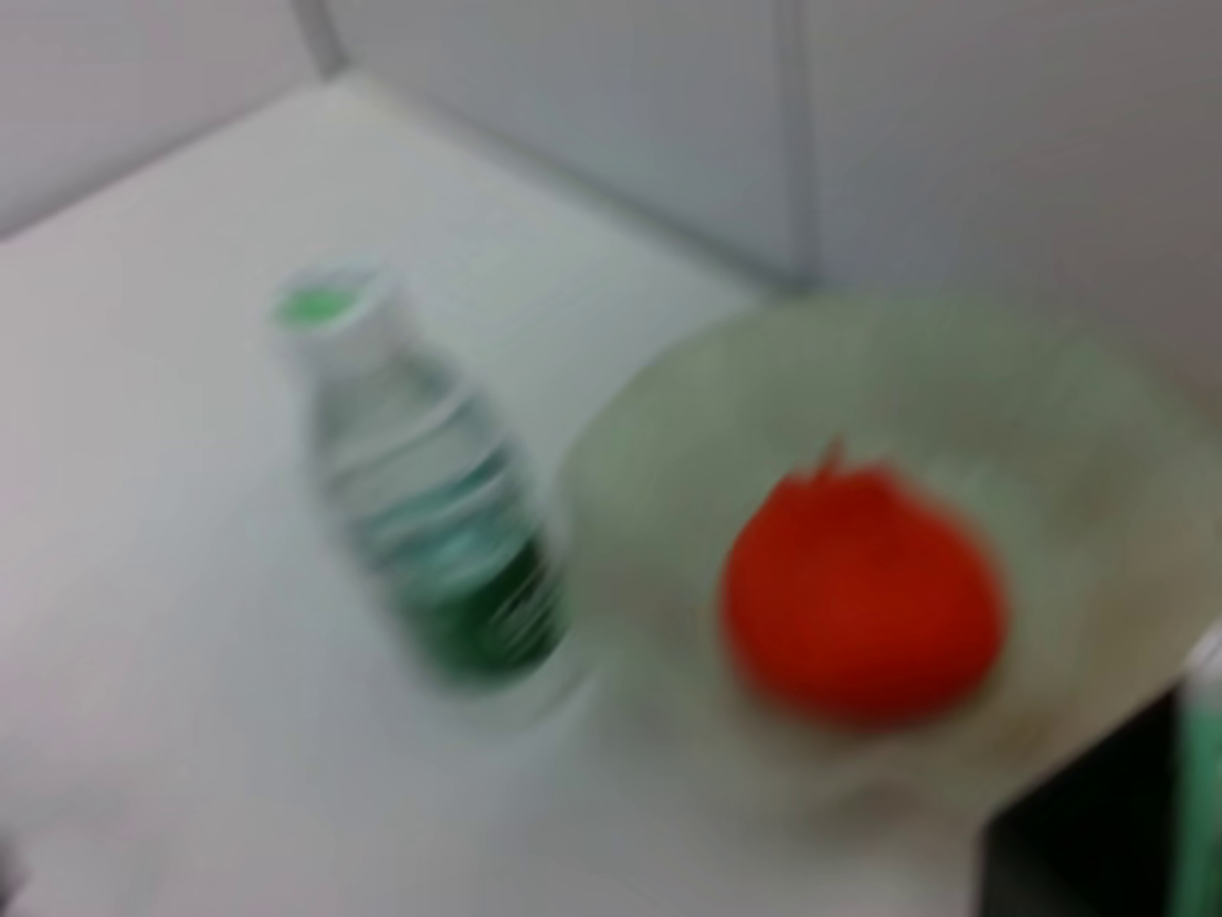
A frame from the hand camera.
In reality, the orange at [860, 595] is 8.5 centimetres wide.
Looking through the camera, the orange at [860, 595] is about 34.7 centimetres away.
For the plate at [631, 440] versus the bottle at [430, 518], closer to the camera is the bottle.
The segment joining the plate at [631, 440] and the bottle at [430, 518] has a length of 9.4 centimetres.
